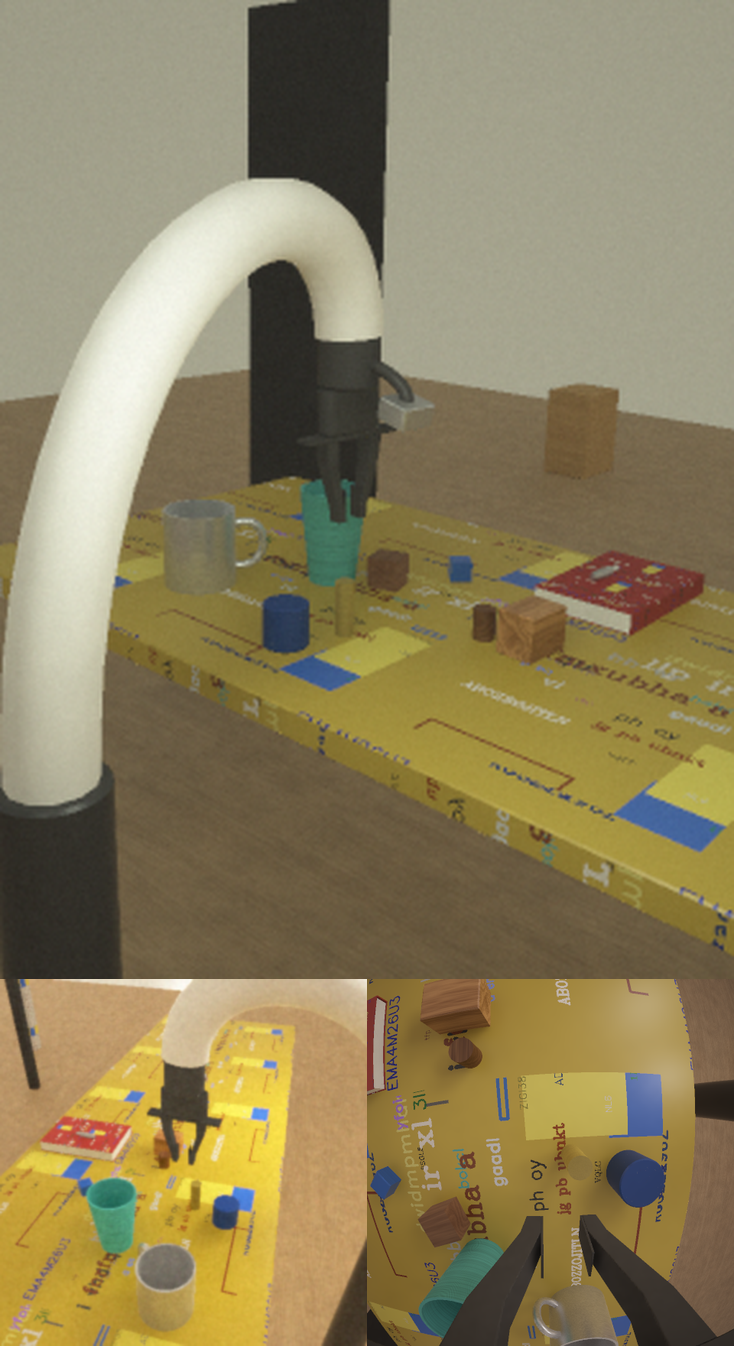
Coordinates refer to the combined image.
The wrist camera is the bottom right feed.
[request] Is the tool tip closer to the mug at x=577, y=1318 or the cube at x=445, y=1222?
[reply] the cube
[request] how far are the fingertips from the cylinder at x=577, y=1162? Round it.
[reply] 0.06 m
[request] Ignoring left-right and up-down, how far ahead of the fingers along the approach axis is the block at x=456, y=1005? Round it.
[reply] 0.07 m
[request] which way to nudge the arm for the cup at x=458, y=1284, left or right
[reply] left
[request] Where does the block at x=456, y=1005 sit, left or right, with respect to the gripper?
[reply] left
